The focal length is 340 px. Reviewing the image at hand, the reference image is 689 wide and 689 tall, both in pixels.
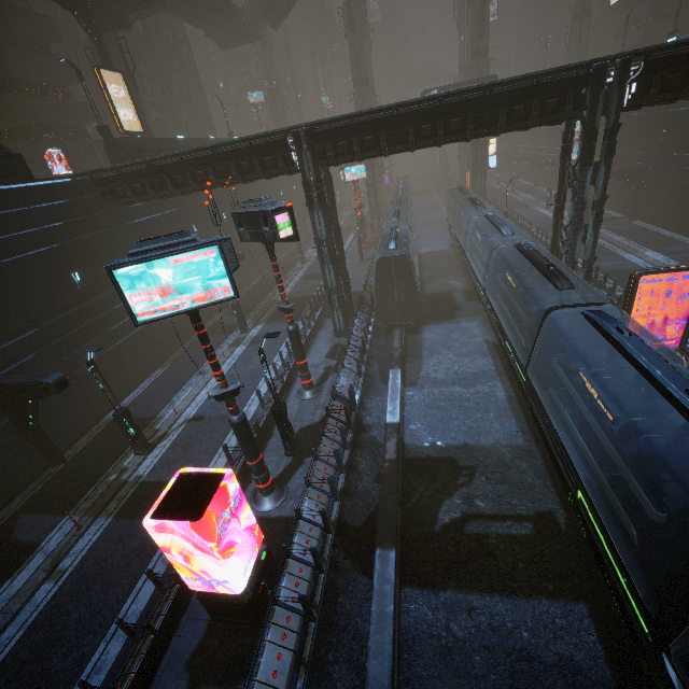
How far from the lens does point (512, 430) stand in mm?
15109

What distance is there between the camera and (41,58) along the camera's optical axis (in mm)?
28047

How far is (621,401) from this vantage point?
388 inches

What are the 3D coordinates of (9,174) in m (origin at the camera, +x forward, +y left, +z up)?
(16.31, 15.88, 8.03)

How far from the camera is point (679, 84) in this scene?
14.2m

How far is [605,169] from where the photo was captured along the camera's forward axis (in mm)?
16141

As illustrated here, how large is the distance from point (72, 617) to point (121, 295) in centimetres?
1007

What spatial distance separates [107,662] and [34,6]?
173ft

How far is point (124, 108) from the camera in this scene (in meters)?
27.8

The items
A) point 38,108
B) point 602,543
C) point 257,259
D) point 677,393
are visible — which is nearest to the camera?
point 677,393

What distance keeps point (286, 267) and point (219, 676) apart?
37.1m

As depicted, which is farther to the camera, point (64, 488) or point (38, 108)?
point (38, 108)

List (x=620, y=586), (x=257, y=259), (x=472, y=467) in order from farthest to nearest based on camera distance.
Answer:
(x=257, y=259), (x=472, y=467), (x=620, y=586)

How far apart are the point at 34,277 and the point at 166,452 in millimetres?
10679

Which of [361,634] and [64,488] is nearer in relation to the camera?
[361,634]

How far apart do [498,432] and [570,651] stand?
764 cm

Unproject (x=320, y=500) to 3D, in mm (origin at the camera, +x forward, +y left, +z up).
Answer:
(11883, 836, -5366)

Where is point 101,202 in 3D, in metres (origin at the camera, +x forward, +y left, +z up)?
(20.31, 14.31, 8.35)

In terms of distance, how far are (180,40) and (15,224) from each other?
4367cm

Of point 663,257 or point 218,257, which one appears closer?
point 218,257

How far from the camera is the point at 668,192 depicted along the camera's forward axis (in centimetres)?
2952

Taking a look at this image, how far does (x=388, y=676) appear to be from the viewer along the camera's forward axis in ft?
27.1

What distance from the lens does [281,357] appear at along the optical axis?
66.6 feet
